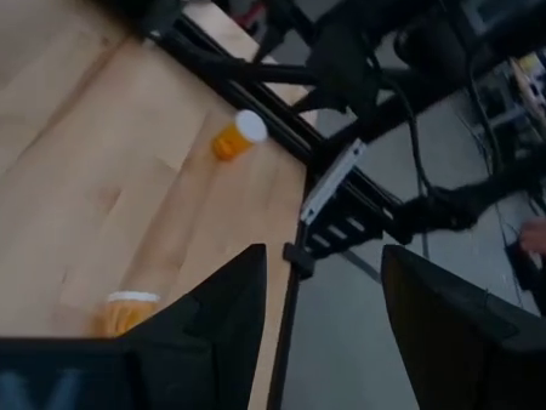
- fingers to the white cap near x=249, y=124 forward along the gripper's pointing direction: 0.415 metres.
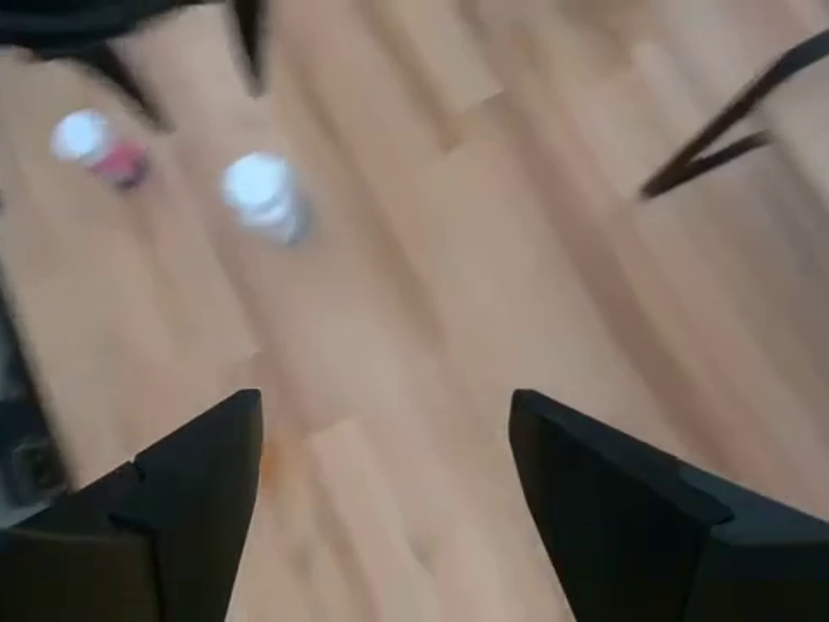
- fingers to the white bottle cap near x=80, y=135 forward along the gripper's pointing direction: 0.357 metres.
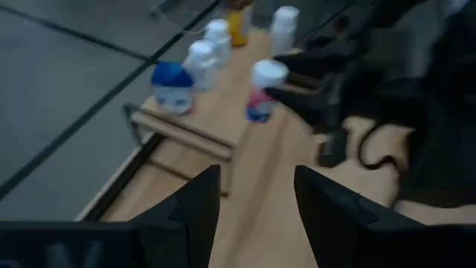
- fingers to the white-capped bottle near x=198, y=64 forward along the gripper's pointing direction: 0.361 metres.
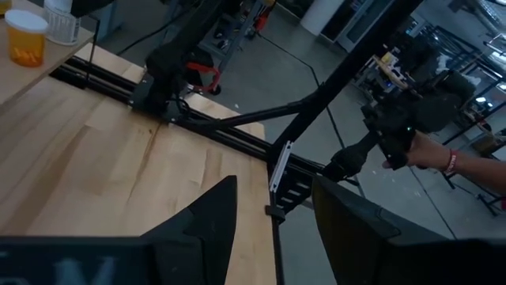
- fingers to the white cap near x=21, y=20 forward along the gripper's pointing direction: 0.287 metres.
